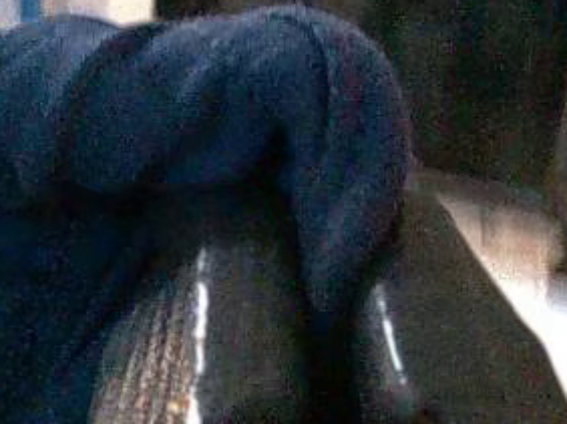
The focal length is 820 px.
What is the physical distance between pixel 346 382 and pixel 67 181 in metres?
0.037

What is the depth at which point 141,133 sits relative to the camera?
0.253ft

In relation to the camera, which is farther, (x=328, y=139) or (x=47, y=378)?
(x=47, y=378)

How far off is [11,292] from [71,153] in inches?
1.02

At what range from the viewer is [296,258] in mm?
70

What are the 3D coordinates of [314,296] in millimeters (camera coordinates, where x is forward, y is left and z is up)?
(67, -2, -7)

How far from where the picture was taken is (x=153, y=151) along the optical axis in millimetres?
77

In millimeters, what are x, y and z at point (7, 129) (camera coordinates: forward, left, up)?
(83, 29, 9)

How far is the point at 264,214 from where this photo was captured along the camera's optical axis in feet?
0.238

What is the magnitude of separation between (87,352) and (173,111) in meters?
0.036

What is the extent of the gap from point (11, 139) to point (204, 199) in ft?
0.077

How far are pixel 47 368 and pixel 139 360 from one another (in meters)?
0.043

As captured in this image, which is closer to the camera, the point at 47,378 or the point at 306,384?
the point at 306,384

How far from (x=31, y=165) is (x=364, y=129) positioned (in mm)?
35

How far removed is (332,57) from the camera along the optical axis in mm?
70

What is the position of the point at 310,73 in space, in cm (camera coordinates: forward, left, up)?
(7.0, -0.2, 1.2)

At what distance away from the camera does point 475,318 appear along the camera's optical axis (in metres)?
0.065

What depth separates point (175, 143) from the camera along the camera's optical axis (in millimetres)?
76

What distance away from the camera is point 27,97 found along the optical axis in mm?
82

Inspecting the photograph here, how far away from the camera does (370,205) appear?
0.068 metres
